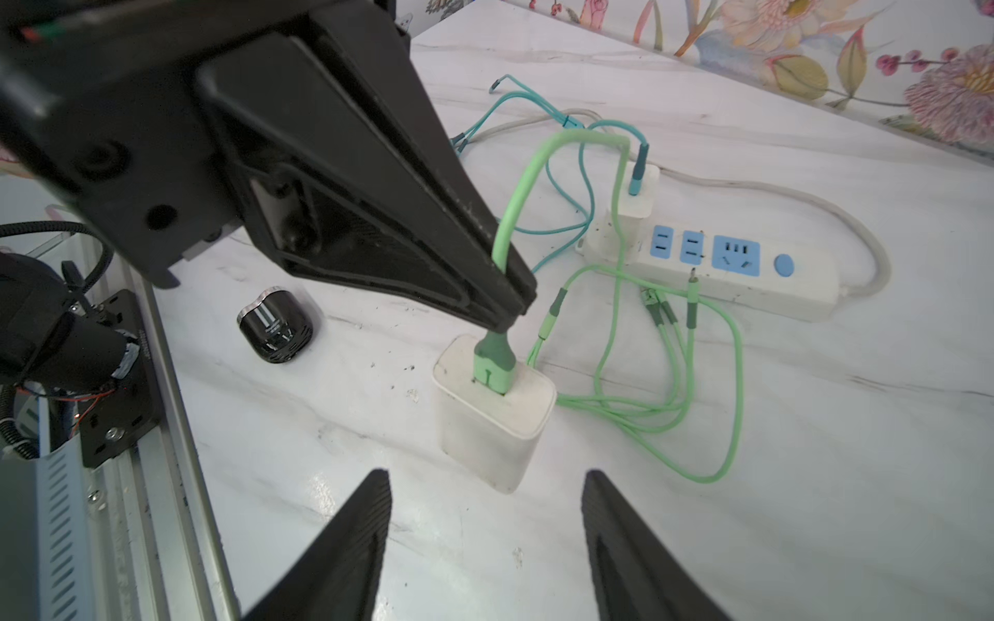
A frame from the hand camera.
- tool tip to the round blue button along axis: 8 in
